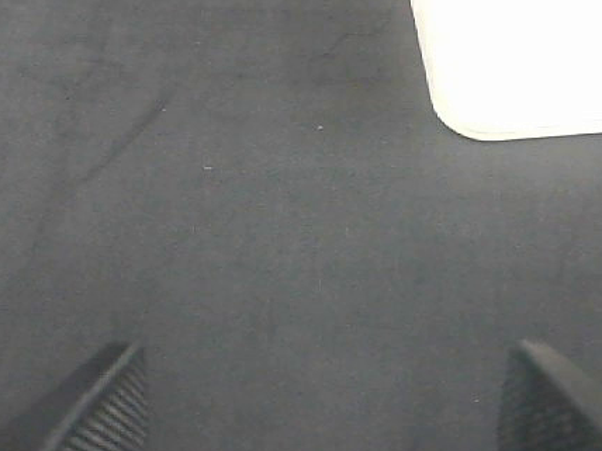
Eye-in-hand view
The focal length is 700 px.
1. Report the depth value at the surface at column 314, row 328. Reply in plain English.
34.5 cm, roughly.
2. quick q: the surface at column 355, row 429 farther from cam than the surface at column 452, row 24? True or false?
False.
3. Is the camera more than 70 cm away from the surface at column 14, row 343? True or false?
False.
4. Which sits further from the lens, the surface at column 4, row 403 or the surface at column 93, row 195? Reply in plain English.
That would be the surface at column 93, row 195.
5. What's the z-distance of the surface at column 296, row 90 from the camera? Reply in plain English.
42.7 cm.
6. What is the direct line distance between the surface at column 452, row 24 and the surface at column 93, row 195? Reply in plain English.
My estimate is 24.5 cm.
